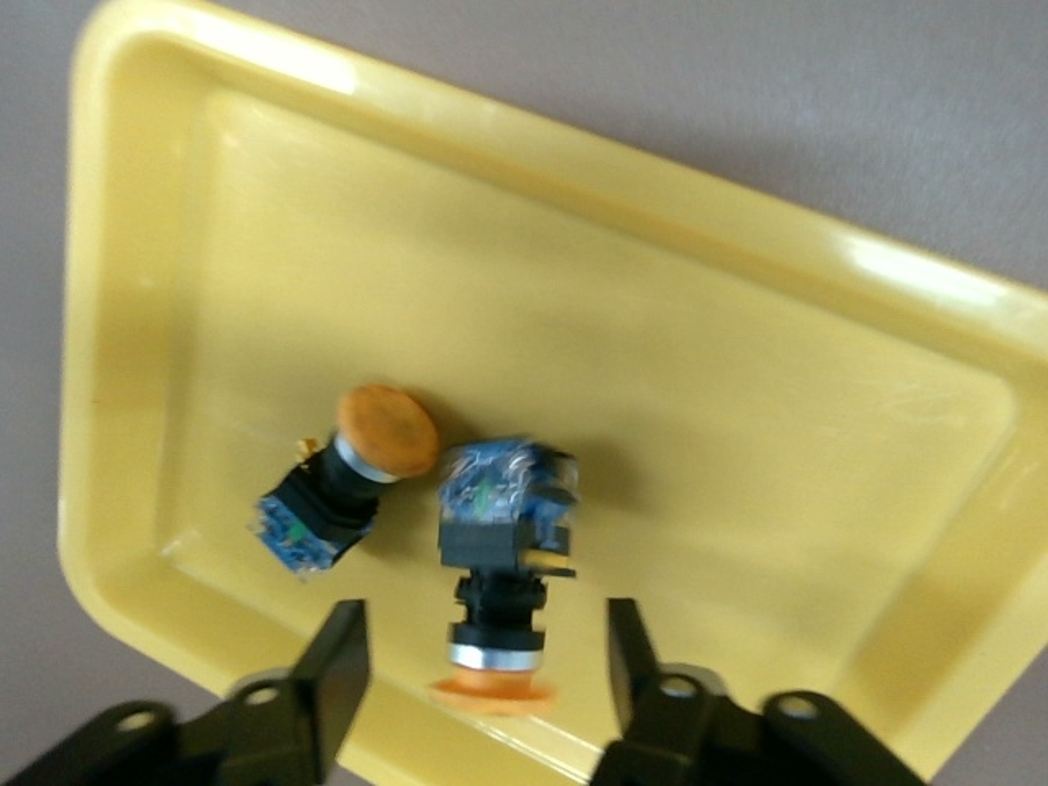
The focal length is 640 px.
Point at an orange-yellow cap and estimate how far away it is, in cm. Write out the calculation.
Location: (387, 426)
Opposite edges: (350, 391), (428, 469)
Size in pixels = √((428 − 350)² + (469 − 391)²) = 110 px
Actual size ≈ 3.8 cm
Distance from the camera = focal length × actual size ÷ size in pixels = 640 × 3.8 ÷ 110 = 22.1 cm
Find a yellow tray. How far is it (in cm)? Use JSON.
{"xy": [798, 402], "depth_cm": 19.7}
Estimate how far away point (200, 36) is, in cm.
19.1
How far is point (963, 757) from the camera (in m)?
0.216
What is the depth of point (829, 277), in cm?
16.5
